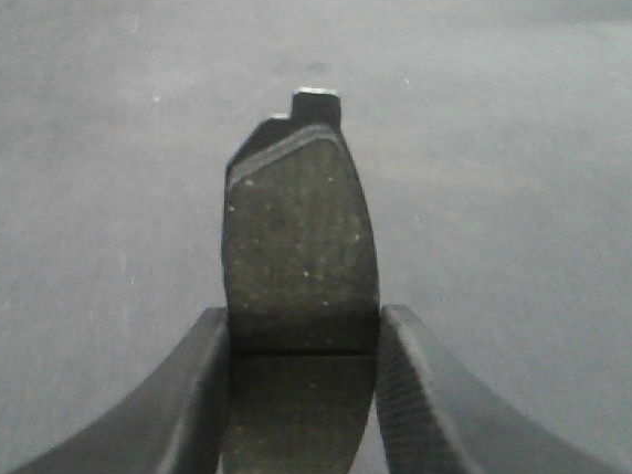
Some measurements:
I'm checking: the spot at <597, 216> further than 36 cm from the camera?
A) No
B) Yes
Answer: B) Yes
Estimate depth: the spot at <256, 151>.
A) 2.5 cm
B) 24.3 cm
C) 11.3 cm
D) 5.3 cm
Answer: C) 11.3 cm
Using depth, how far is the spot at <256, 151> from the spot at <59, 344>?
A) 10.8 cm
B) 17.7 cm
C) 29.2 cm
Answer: C) 29.2 cm
